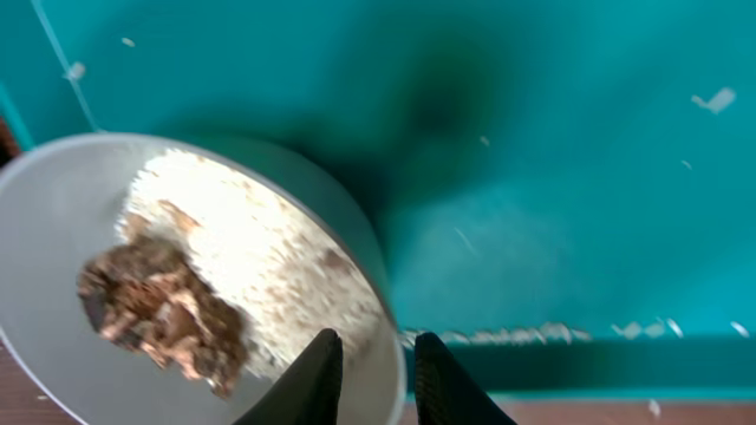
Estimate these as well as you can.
Operator: Would panning the wrist camera slightly right bring the teal tray @ (528, 129) nearer the image centre?
Robot: yes
Operator: If the robot grabbed at the view's centre and missed the bowl @ (75, 373), which way should the next attempt move, right or left?
Robot: left
Operator: If you guide a person sharing the camera's view toward the teal tray @ (528, 129) by clock directions, with 12 straight ahead, is it closer to 3 o'clock or 9 o'clock?
Robot: 3 o'clock
